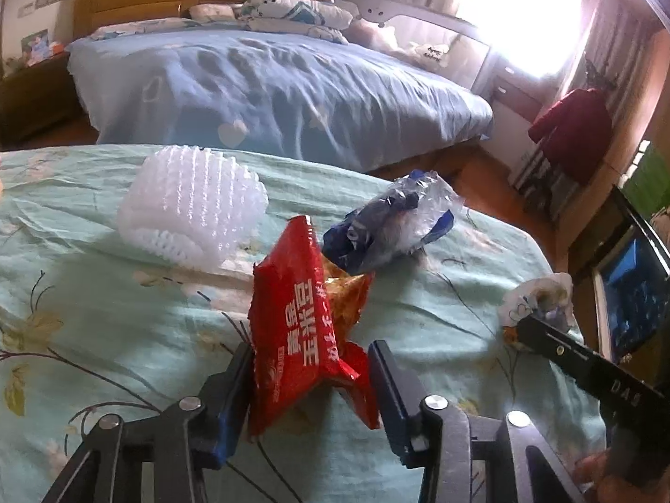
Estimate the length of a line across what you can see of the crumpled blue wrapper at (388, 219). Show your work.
Actual size ≈ 4.1 cm
Edges: (373, 198), (411, 253)
Size in pixels = √((411 − 373)² + (253 − 198)²) = 67 px
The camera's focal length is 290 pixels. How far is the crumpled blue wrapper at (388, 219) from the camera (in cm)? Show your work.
Distance = focal length × actual size ÷ size in pixels = 290 × 4.1 ÷ 67 = 17.7 cm
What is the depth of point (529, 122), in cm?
159.4
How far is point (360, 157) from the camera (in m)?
0.525
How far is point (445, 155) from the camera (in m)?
1.020
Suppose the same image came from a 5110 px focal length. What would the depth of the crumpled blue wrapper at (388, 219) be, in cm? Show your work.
Distance = focal length × actual size ÷ size in pixels = 5110 × 4.1 ÷ 67 = 312.7 cm
